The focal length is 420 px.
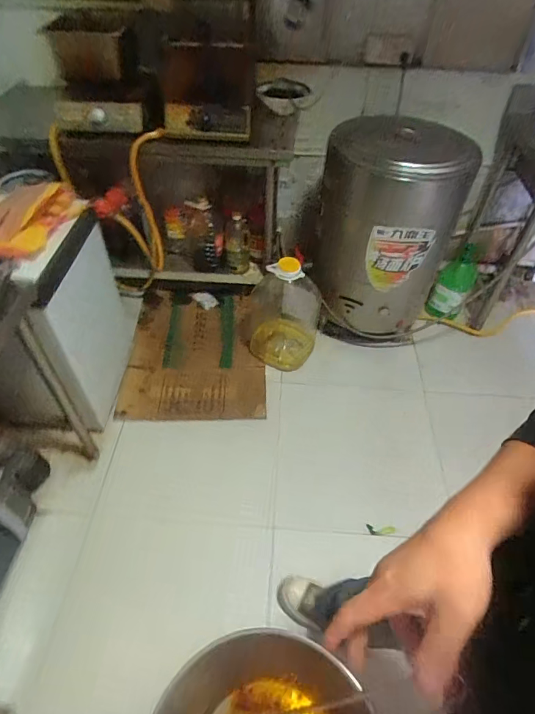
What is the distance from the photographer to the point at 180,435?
1.596 metres

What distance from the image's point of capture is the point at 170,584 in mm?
1319

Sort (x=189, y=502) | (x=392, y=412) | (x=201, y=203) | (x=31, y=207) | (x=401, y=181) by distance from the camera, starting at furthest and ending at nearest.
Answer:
(x=392, y=412) → (x=201, y=203) → (x=189, y=502) → (x=401, y=181) → (x=31, y=207)

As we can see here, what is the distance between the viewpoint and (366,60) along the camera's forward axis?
4.810ft

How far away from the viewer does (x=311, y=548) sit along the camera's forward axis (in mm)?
1360

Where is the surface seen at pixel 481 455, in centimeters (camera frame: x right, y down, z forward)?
(88.0, 40.5, 173.5)

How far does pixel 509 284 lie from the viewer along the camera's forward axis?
1986 mm

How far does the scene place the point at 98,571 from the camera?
4.225 ft

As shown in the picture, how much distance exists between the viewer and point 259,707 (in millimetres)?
375

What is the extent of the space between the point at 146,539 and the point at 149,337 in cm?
83.3

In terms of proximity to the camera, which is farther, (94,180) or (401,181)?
(94,180)

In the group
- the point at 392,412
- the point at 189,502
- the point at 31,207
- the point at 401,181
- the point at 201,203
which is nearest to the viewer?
the point at 31,207

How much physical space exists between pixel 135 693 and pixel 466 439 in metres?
1.440

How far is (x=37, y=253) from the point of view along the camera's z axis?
1.070m

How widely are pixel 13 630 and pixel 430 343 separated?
70.87 inches

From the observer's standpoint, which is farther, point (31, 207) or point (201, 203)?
point (201, 203)

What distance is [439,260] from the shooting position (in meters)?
2.000

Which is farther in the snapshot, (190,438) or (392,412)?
(392,412)

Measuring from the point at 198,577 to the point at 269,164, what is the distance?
1385 mm

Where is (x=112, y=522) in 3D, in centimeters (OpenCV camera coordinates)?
(-50.0, 53.3, 136.2)

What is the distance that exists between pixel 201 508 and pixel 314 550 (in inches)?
15.85

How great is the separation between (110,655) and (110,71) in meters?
1.708

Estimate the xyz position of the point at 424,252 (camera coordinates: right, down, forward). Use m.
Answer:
(0.546, -0.363, 1.471)
